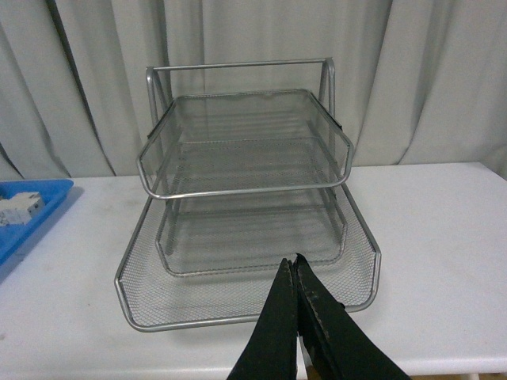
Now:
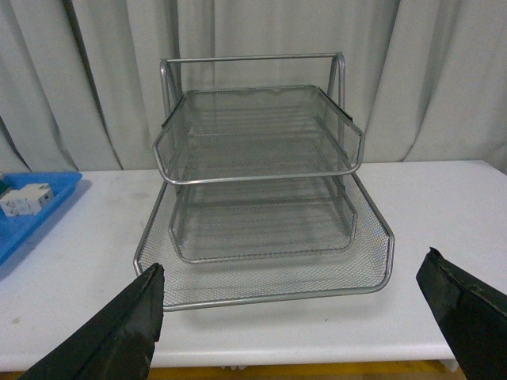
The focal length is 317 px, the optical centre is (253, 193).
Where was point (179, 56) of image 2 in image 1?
[167, 62]
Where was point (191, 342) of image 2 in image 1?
[177, 358]
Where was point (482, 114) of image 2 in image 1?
[477, 116]
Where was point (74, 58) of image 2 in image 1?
[61, 65]
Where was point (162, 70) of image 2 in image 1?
[149, 78]
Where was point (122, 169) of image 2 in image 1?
[114, 175]
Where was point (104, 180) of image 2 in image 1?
[97, 187]
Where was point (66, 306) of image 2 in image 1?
[53, 321]
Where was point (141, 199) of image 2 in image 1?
[132, 206]
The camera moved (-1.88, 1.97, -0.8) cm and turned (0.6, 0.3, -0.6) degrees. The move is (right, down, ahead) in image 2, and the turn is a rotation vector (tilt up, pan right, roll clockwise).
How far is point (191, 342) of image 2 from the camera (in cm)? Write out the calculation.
Match in image 1: (177, 358)
Lens distortion: small
With the camera's turn undone = (177, 358) rotated by (-0.6, -0.3, 0.6) degrees = (173, 362)
Shift in y = 362 − 342 = 20 px
Pixels from centre = 362 − 193 = 169 px
Depth = (focal length × move down − pixels from centre × move ahead) ÷ shift = (317 × 1.97 − 169 × (-0.8)) ÷ 20 = (624.49 − (-135.2)) ÷ 20 = 759.69 ÷ 20 = 38.0 cm
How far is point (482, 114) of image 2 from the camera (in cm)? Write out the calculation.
Match in image 1: (477, 116)
Lens distortion: small
With the camera's turn undone = (477, 116) rotated by (-0.6, -0.3, 0.6) degrees = (475, 122)
Shift in y = 122 − 114 = 8 px, too small to triangulate
Estimated depth ≈ 67.2 cm
